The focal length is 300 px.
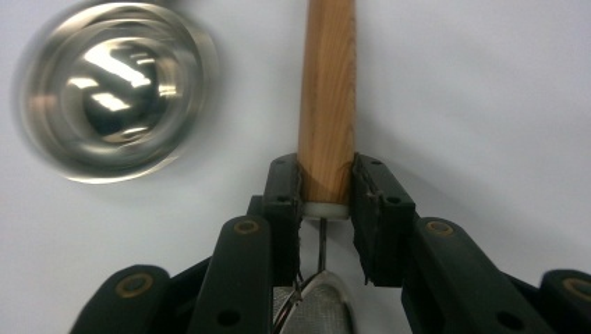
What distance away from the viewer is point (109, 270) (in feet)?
0.39

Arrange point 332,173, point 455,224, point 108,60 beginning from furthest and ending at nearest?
1. point 108,60
2. point 332,173
3. point 455,224

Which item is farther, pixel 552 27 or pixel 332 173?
pixel 552 27

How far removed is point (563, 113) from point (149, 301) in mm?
161

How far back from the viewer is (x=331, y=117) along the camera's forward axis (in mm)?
94

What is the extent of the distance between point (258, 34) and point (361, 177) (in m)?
0.08

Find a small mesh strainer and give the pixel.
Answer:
(328, 91)

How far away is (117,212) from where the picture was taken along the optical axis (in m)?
0.12

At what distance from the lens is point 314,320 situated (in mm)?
93

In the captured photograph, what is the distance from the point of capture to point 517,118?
124 mm

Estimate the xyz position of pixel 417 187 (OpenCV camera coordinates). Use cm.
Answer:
(4.9, 0.8, 12.2)

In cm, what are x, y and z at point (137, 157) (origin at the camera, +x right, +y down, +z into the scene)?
(-5.7, -0.3, 10.9)

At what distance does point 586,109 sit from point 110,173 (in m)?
0.19

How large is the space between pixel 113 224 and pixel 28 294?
0.138ft

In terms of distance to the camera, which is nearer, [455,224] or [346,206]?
[455,224]

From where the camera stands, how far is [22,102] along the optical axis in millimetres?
108

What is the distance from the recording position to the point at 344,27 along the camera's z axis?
0.10m

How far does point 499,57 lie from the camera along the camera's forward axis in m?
0.13
